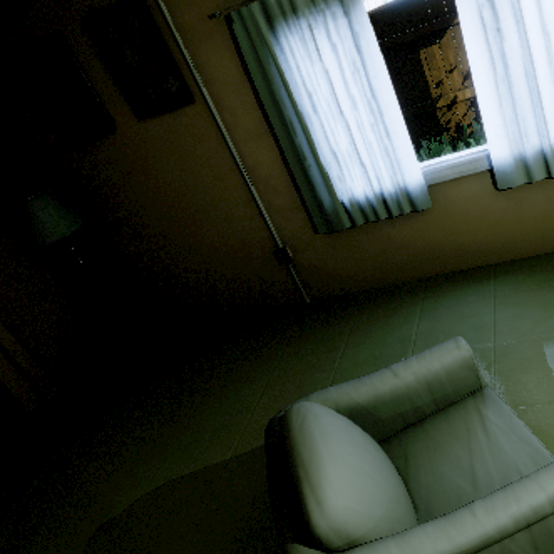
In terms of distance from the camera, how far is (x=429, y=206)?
3485mm

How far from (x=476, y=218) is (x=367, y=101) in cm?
107

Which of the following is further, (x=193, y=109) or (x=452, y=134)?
(x=452, y=134)

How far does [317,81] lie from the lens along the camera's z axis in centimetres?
331

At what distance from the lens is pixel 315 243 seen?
4023mm

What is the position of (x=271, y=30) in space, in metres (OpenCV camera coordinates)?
(-0.01, -1.48, 3.25)

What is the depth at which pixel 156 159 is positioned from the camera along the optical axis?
411 centimetres

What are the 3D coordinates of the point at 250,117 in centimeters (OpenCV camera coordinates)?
(-15, -107, 366)

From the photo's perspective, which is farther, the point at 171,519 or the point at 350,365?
the point at 350,365

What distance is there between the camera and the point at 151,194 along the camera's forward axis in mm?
4296

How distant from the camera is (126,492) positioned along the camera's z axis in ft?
10.9

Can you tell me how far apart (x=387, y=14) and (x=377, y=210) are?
4.99 meters

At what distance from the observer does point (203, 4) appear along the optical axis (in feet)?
11.0

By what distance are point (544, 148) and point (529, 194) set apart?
0.35 m

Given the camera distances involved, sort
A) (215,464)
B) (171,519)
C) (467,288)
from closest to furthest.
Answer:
1. (171,519)
2. (215,464)
3. (467,288)

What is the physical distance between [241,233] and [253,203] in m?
0.30

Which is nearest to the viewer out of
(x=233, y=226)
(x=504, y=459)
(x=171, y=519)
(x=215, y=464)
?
(x=504, y=459)

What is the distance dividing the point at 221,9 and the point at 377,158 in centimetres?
130

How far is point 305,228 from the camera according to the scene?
13.1 feet

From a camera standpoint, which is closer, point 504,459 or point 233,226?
point 504,459

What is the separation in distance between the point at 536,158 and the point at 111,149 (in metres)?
3.00

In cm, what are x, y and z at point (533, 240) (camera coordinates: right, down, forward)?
(174, -25, 340)

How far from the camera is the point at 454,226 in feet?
11.7
